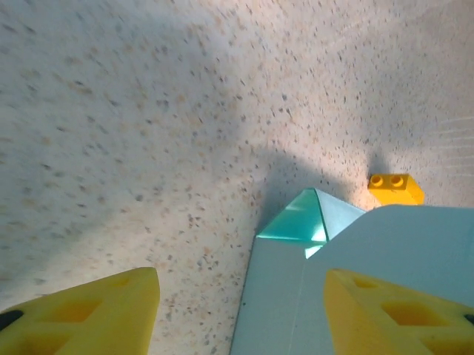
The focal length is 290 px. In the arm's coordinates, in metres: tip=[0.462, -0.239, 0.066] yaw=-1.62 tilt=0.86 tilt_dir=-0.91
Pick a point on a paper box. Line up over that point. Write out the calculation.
Paper box: at (305, 288)
Going straight down, the gripper lands at: (167, 254)
Gap right in the image ≈ 0.050 m
Gap up in the image ≈ -0.016 m
Image right, in the arm's axes = (cos(yaw), sin(yaw)) = (cos(-1.62), sin(-1.62)) = (-0.049, -0.999)
Image up, in the arm's axes = (-sin(yaw), cos(yaw)) = (0.999, -0.049)
Move = gap right · image right + gap up · image up = 0.050 · (-0.049, -0.999) + (-0.016) · (0.999, -0.049) = (-0.018, -0.049) m
Goal = tip + move = (0.462, -0.239) + (-0.018, -0.049) = (0.444, -0.288) m
Distance to move = √((-0.018)² + (-0.049)²) = 0.052 m
Lined up to begin with (within 0.02 m)? 0.052 ≥ 0.02, so no
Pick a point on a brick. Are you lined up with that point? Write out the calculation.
Brick: at (394, 188)
Going straight down, the gripper lands at: (167, 254)
Gap right in the image ≈ 0.188 m
Gap up in the image ≈ 0.032 m
Image right, in the arm's axes = (cos(yaw), sin(yaw)) = (cos(-1.62), sin(-1.62)) = (-0.049, -0.999)
Image up, in the arm's axes = (-sin(yaw), cos(yaw)) = (0.999, -0.049)
Move = gap right · image right + gap up · image up = 0.188 · (-0.049, -0.999) + 0.032 · (0.999, -0.049) = (0.023, -0.189) m
Goal = tip + move = (0.462, -0.239) + (0.023, -0.189) = (0.485, -0.428) m
Distance to move = √(0.023² + (-0.189)²) = 0.190 m
Lined up (within 0.02 m)? 0.190 ≥ 0.02, so no
